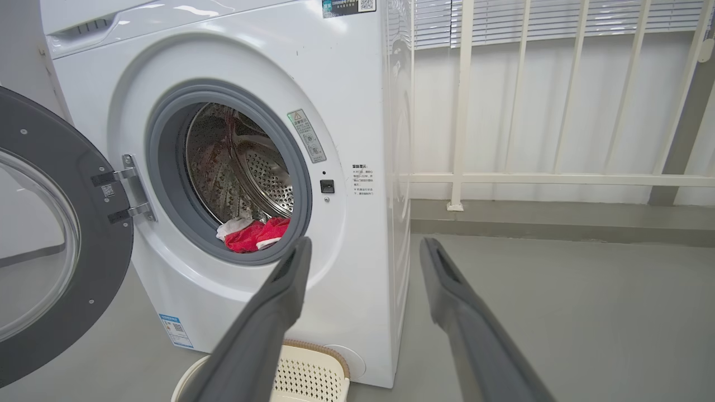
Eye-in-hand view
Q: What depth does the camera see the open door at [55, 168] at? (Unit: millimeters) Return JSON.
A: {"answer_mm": 416}
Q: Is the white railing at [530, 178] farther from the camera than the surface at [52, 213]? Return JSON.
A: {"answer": true}
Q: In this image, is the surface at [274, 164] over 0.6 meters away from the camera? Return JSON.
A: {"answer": true}
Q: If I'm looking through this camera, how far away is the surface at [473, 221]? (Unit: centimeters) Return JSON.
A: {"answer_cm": 121.6}
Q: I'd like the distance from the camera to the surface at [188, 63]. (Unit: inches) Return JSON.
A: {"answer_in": 16.3}
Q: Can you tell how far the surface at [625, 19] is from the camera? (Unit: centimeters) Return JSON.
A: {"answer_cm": 92.4}
